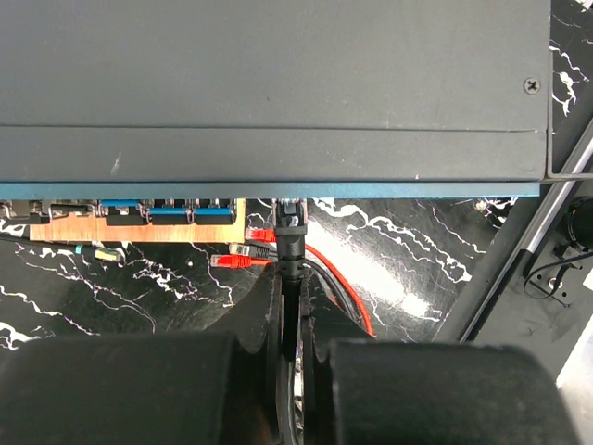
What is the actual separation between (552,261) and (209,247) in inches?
16.27

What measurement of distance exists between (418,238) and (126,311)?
1.128 ft

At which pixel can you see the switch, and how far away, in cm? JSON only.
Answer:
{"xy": [279, 75], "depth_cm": 10.6}

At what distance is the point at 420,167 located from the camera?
112 mm

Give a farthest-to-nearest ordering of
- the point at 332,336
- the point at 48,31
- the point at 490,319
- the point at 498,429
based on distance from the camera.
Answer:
1. the point at 490,319
2. the point at 48,31
3. the point at 332,336
4. the point at 498,429

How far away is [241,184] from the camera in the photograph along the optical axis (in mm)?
108

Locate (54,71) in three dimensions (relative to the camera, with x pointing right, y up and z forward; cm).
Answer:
(-6.9, 4.3, 10.1)

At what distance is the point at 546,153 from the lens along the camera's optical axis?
0.116 m

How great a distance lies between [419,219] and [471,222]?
0.067 meters

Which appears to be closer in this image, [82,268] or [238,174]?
[238,174]

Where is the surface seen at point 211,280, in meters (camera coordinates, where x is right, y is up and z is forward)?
(-0.097, -0.061, 0.405)

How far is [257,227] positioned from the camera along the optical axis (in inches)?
16.18

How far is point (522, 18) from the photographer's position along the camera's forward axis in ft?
0.368

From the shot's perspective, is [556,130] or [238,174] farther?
[556,130]

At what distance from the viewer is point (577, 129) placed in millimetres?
462

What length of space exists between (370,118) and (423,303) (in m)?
0.369

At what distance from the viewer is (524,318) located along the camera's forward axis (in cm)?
44.3

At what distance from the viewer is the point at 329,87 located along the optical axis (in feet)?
0.354

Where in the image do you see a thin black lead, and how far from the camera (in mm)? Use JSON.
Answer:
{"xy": [289, 269], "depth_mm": 124}
